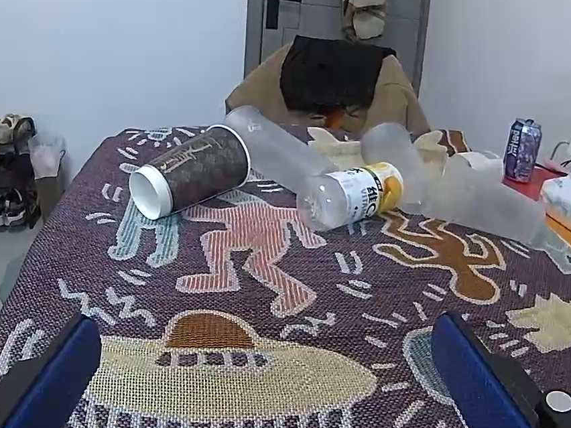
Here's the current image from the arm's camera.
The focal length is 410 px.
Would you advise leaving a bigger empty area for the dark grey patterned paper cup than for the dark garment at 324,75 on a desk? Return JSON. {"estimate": "no"}
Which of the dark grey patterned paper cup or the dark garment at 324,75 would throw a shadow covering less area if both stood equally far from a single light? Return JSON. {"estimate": "the dark grey patterned paper cup"}
